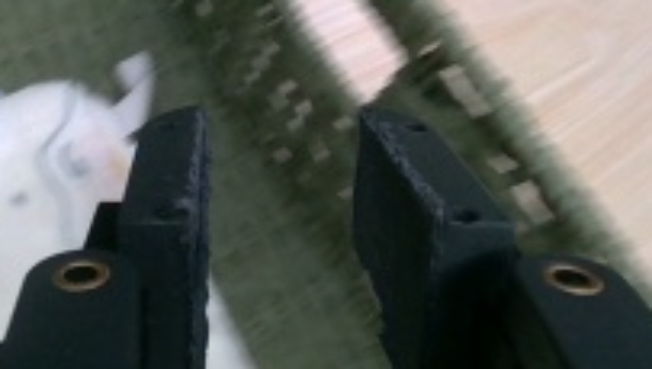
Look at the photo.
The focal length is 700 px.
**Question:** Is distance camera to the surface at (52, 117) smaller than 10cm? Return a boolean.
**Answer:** False

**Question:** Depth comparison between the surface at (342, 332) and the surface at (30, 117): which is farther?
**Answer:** The farther one is the surface at (342, 332).

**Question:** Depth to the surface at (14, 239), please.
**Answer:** Depth: 19.3cm.

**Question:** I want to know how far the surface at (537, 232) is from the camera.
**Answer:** I'd say 15.2cm.

